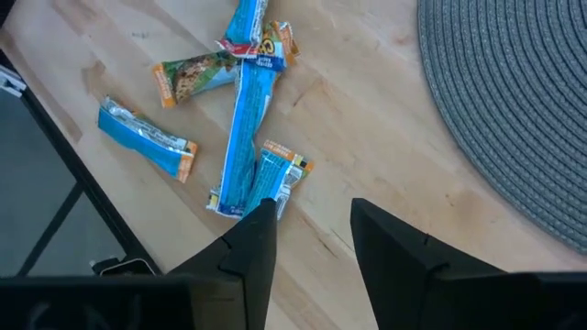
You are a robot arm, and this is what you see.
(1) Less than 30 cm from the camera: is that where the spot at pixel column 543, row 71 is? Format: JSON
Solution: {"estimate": true}
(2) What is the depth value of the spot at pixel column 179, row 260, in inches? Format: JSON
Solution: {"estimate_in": 10.8}
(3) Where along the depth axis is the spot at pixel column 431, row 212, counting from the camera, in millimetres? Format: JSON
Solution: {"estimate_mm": 203}
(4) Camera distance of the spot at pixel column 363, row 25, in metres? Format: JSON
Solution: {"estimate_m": 0.228}
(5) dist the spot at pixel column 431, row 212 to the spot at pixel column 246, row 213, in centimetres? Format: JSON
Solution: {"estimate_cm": 13.3}
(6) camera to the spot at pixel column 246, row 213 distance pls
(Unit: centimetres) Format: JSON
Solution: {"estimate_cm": 22.9}
